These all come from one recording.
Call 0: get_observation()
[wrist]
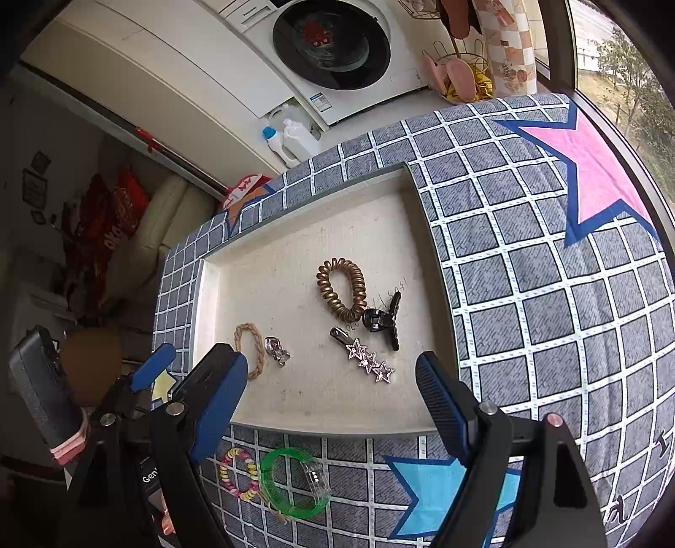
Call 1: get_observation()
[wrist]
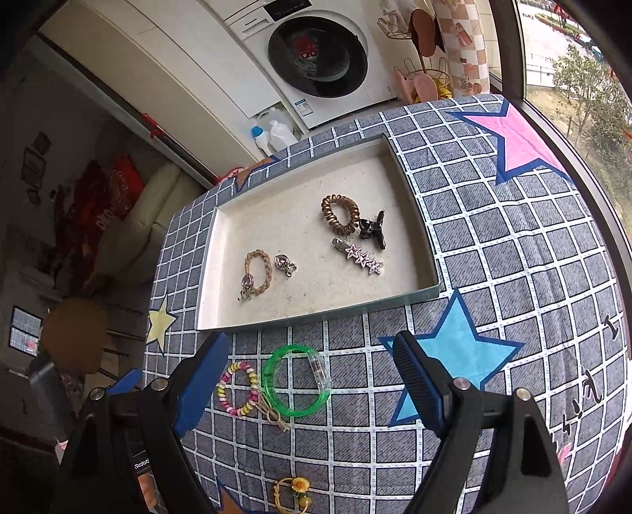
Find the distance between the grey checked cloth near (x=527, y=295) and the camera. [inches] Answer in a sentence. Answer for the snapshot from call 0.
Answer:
Along the camera's viewing axis, the grey checked cloth near (x=527, y=295) is 5.9 inches out.
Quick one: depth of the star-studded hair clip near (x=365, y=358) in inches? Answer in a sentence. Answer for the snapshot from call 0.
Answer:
The distance between the lens and the star-studded hair clip near (x=365, y=358) is 7.6 inches.
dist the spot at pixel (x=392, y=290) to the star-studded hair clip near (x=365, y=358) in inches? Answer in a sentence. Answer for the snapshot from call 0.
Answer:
The straight-line distance between the spot at pixel (x=392, y=290) and the star-studded hair clip near (x=365, y=358) is 2.3 inches.
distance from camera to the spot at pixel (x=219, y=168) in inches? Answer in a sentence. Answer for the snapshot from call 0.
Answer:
From the lens, the spot at pixel (x=219, y=168) is about 39.8 inches away.
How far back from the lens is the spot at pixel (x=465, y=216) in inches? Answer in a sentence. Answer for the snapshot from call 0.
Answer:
The z-distance from the camera to the spot at pixel (x=465, y=216) is 7.6 inches.
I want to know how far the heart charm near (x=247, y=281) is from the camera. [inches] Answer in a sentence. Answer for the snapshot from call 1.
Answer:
The range from the camera to the heart charm near (x=247, y=281) is 12.0 inches.
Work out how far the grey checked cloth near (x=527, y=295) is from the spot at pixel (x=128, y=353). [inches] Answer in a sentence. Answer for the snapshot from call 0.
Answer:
Measured in 3D, the distance from the grey checked cloth near (x=527, y=295) to the spot at pixel (x=128, y=353) is 79.3 inches.
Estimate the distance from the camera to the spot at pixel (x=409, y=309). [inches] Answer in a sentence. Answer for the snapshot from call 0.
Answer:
The estimated depth of the spot at pixel (x=409, y=309) from the camera is 7.7 inches.
